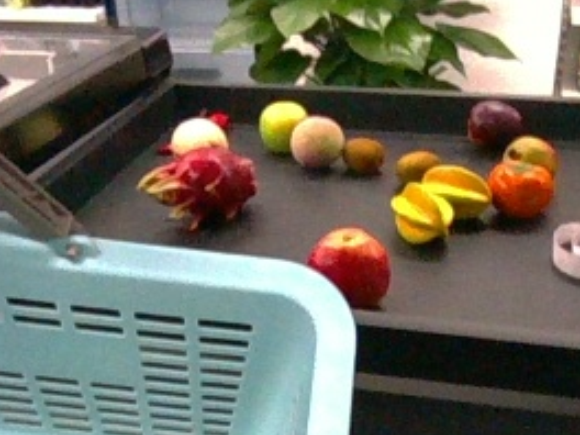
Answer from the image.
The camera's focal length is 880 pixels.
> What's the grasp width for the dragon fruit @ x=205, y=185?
9 centimeters
